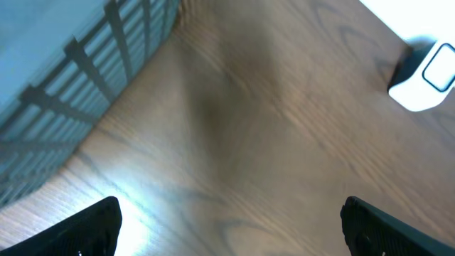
From the end effector fingertips to the grey slatted basket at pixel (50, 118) it is 0.176 m.
